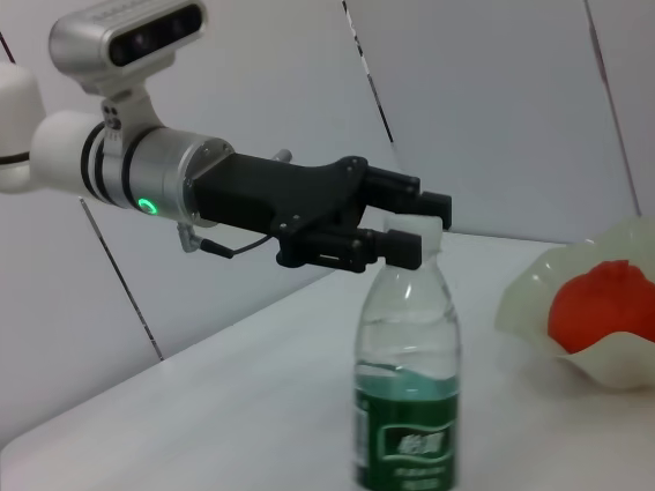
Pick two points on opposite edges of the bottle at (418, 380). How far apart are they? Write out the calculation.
True size ≈ 5.5 cm
Edges: (355, 380), (459, 380)
Apparent size = 459 − 355 = 104 px
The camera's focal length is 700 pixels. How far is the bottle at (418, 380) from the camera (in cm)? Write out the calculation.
Depth = focal length × true size / apparent size = 700 × 5.5 / 104 = 37.0 cm
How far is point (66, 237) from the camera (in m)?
0.817
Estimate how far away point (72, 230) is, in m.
0.819
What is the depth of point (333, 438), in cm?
55.0
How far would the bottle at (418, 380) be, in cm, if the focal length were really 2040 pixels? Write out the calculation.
Depth = focal length × true size / apparent size = 2040 × 5.5 / 104 = 107.9 cm
